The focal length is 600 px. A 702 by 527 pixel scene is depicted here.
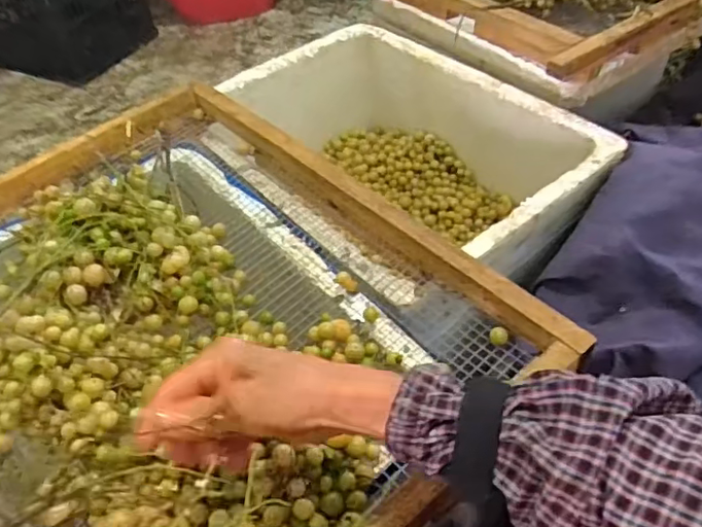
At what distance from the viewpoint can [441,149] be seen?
98.8 centimetres

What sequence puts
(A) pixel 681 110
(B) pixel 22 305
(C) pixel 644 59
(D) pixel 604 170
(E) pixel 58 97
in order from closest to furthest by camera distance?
1. (B) pixel 22 305
2. (D) pixel 604 170
3. (C) pixel 644 59
4. (A) pixel 681 110
5. (E) pixel 58 97

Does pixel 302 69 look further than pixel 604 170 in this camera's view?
Yes

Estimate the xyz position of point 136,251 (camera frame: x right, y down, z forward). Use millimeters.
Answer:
(-203, -11, 572)

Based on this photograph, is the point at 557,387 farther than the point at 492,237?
No

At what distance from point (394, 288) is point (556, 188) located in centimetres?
24.2

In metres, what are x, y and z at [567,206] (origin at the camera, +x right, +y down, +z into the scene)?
(0.249, -0.066, 0.694)

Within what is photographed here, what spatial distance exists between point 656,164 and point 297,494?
1.736ft

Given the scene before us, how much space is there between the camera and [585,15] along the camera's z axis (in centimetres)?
97.3

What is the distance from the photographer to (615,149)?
727 millimetres

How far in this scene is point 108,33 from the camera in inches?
71.20

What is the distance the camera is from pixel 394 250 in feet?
1.956

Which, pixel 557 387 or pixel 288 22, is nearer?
pixel 557 387

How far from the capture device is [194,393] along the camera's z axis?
0.355 metres

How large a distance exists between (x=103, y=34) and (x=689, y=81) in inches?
61.52

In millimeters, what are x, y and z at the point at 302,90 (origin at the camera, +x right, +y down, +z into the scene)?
(-82, -291, 1016)

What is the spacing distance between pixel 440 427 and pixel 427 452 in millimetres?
16

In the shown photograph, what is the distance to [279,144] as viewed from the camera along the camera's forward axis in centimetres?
68.4

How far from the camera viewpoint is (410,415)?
0.324m

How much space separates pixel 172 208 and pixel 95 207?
78mm

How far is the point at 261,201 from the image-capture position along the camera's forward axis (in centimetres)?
69.1

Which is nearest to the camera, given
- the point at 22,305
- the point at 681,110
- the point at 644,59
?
the point at 22,305

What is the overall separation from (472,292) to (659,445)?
0.259 meters
